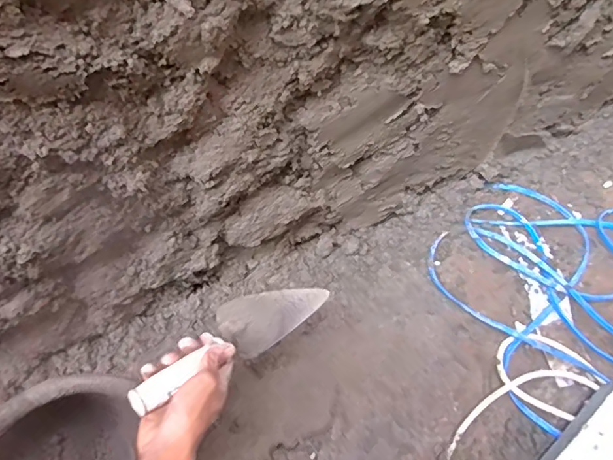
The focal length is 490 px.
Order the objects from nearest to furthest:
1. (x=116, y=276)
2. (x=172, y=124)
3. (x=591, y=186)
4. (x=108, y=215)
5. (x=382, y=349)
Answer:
1. (x=172, y=124)
2. (x=108, y=215)
3. (x=116, y=276)
4. (x=382, y=349)
5. (x=591, y=186)

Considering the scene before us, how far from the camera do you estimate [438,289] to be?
844 mm

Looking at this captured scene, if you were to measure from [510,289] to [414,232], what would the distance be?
19.0cm

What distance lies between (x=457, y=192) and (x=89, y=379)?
2.313ft

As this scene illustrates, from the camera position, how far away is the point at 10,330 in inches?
25.68

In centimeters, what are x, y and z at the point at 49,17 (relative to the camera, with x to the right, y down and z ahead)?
(-20.1, -16.6, 38.1)

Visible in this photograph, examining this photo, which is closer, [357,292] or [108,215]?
[108,215]

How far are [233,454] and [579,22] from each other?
804 mm

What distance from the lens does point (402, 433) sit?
2.441 feet

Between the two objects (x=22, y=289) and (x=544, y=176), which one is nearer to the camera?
(x=22, y=289)

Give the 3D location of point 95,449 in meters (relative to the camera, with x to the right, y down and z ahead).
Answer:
(-0.282, 0.293, 0.651)

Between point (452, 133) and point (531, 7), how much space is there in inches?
8.24

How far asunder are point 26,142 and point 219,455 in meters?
0.48

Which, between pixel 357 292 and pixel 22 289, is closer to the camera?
pixel 22 289

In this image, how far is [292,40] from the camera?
50.6 cm

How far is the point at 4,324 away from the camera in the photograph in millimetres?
614

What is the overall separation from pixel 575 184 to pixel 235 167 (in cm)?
71.6

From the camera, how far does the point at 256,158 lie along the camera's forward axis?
609 millimetres

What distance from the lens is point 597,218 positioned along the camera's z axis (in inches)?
36.04

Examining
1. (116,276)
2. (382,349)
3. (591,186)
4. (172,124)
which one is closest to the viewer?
(172,124)

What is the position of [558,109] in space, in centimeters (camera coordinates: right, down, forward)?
(47.3, -22.6, 91.4)

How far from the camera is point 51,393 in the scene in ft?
1.68

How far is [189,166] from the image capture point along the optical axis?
0.58 m
